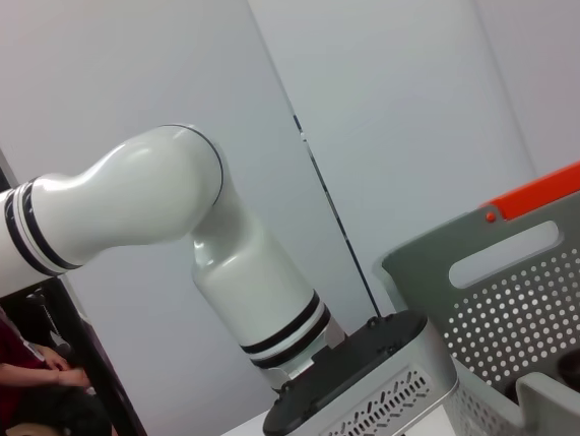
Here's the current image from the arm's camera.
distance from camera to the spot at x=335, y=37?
85.2 centimetres
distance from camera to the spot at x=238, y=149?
88.2 centimetres
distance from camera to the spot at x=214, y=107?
87.2 centimetres
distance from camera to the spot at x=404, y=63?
85.5 centimetres
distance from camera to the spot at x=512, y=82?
82.5 centimetres
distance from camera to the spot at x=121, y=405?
132.0 centimetres
